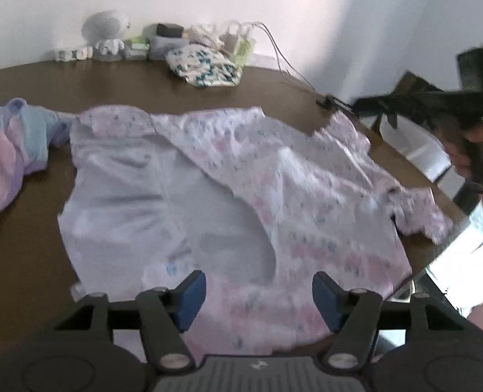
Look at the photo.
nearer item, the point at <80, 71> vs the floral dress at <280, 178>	the floral dress at <280, 178>
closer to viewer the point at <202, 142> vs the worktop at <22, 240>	the worktop at <22, 240>
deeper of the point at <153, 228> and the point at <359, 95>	the point at <359, 95>
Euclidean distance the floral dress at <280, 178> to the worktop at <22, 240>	30.8 centimeters
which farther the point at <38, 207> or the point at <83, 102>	the point at <83, 102>
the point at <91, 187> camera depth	25.6 centimeters
